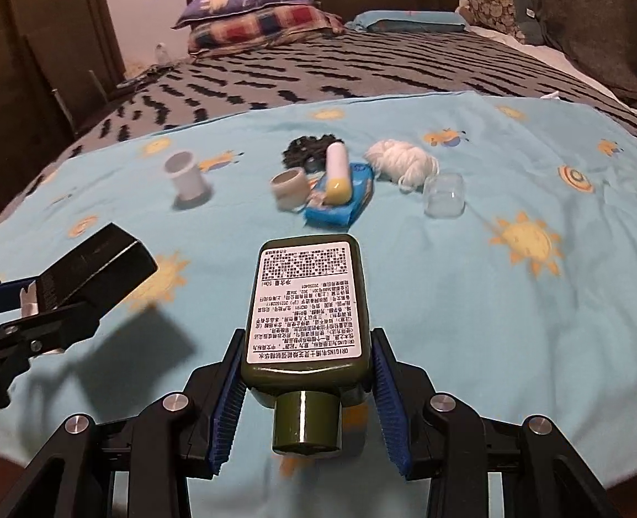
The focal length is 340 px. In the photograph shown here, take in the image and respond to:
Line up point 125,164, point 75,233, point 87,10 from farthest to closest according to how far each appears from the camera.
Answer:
point 87,10 → point 125,164 → point 75,233

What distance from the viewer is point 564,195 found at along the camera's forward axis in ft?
0.827

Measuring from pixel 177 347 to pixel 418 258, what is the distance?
17.0 centimetres

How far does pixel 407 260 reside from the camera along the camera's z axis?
0.223m

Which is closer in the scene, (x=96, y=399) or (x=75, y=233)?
(x=96, y=399)

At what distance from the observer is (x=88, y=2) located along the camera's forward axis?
1213 mm

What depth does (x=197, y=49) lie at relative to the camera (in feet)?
4.130

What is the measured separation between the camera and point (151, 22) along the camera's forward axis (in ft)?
4.839

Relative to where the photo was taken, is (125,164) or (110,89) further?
(110,89)

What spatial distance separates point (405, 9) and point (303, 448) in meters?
1.980

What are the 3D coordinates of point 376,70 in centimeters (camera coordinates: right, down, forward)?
(13.3, -42.0, 67.2)

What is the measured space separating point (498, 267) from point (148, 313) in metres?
0.246

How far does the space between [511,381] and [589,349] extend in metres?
0.061

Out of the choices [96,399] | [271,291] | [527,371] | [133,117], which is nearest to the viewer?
[271,291]

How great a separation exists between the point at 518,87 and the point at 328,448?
76.1cm

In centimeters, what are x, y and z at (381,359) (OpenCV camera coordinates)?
(1.9, 3.0, 9.7)

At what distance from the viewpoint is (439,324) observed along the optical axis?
181mm

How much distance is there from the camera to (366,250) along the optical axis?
0.240 meters

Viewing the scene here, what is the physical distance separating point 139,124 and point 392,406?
80.4 centimetres

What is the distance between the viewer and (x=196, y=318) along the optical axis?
219 millimetres

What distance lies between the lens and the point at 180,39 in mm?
1554

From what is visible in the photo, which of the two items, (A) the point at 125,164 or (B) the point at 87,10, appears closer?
(A) the point at 125,164

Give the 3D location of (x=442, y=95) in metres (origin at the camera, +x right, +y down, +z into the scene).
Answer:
(0.207, -0.269, 0.489)
